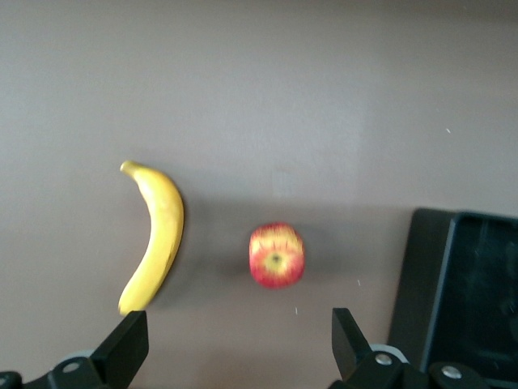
- Identify which of the banana at <157, 235> and the apple at <276, 255> is farther from the gripper's fingertips.
- The banana
- As pictured, is the box at <473, 292> to the right or the left of the gripper fingers?
- Right
